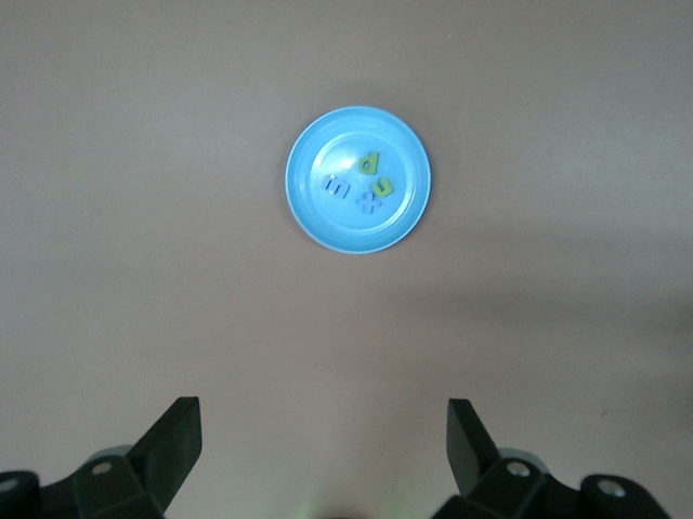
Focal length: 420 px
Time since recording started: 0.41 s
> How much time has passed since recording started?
0.41 s
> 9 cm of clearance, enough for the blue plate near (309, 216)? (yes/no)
No.
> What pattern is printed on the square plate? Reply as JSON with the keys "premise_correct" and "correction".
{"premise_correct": false, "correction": "The plate is round, not square, and it is plain blue with small separate letter shapes on it."}
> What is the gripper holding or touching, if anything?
Nothing; the gripper is open and empty.
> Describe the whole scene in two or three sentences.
A round blue plate with a few small green and blue letter shapes on it rests on a plain greyish-beige surface. Two black gripper fingers reach in from the bottom corners of the view. The rest of the surface is mostly bare, with soft shadows and reflections.
